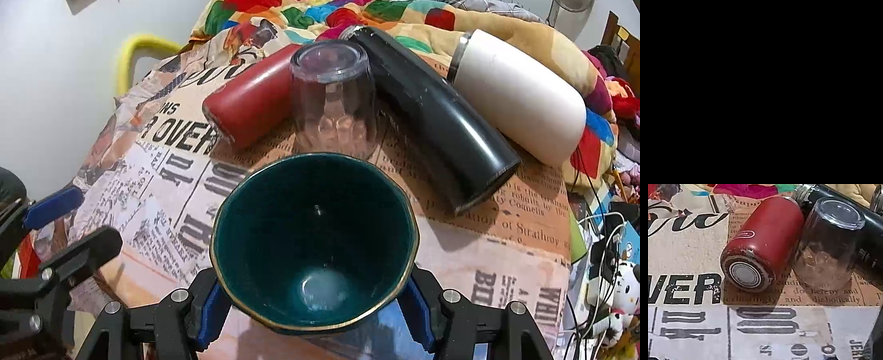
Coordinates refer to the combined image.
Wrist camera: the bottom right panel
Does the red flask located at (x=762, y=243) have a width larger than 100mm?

no

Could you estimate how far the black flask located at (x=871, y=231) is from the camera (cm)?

25

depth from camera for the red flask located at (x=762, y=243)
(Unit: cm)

22

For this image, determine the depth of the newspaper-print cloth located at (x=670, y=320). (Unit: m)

0.24

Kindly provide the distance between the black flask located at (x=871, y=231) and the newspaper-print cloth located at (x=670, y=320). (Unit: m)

0.24

